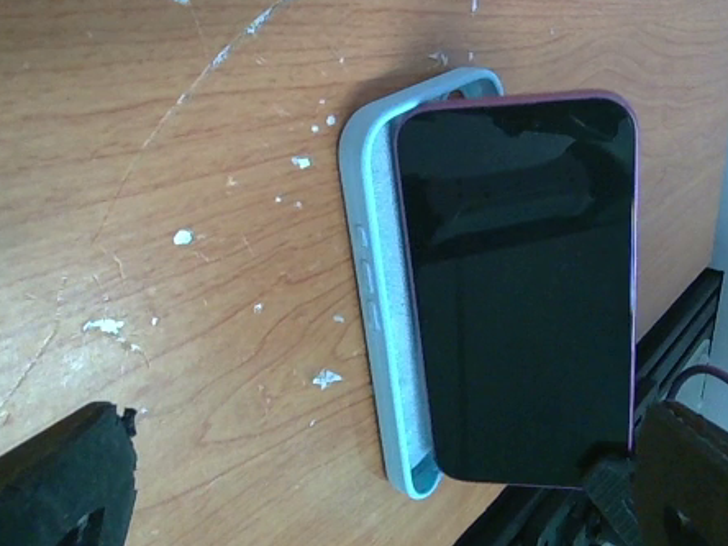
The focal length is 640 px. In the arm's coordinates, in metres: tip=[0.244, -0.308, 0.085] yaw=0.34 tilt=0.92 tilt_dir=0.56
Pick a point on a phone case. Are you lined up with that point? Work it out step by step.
Phone case: at (366, 143)
Where the gripper would land if lowered vertically: (112, 312)
Offset right in the picture ≈ 0.074 m
Offset up in the picture ≈ 0.029 m
Picture right, in the arm's axes = (cos(yaw), sin(yaw)) = (cos(0.34), sin(0.34)) = (0.943, 0.333)
Picture up, in the arm's axes = (-sin(yaw), cos(yaw)) = (-0.333, 0.943)
Move = offset right · picture right + offset up · picture up = 0.074 · (0.943, 0.333) + 0.029 · (-0.333, 0.943) = (0.060, 0.052) m
Goal = tip + move = (0.244, -0.308) + (0.060, 0.052) = (0.304, -0.256) m
Length of the move = √(0.060² + 0.052²) = 0.079 m
Lined up (within 0.02 m)? 0.079 ≥ 0.02, so no
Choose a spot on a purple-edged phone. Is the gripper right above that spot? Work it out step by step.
Purple-edged phone: at (518, 187)
Where the gripper would land if lowered vertically: (112, 312)
Offset right in the picture ≈ 0.106 m
Offset up in the picture ≈ 0.015 m
Picture right, in the arm's axes = (cos(yaw), sin(yaw)) = (cos(0.34), sin(0.34)) = (0.943, 0.333)
Picture up, in the arm's axes = (-sin(yaw), cos(yaw)) = (-0.333, 0.943)
Move = offset right · picture right + offset up · picture up = 0.106 · (0.943, 0.333) + 0.015 · (-0.333, 0.943) = (0.095, 0.049) m
Goal = tip + move = (0.244, -0.308) + (0.095, 0.049) = (0.339, -0.259) m
Length of the move = √(0.095² + 0.049²) = 0.107 m
Lined up (within 0.02 m)? 0.107 ≥ 0.02, so no
